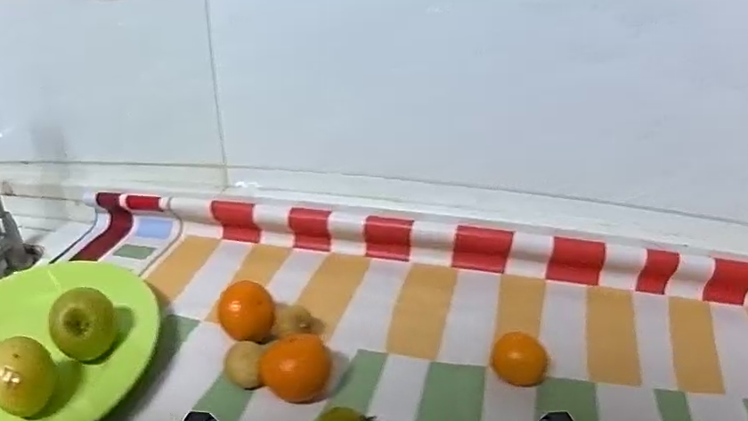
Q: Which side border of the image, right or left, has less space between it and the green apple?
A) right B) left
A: B)
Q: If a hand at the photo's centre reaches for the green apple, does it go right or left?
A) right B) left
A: B)
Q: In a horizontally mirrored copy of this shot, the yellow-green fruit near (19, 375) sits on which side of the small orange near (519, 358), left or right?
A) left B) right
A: B)
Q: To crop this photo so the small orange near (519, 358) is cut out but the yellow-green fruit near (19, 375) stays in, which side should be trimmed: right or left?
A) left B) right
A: B)
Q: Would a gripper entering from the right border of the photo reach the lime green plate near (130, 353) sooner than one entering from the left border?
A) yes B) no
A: B)
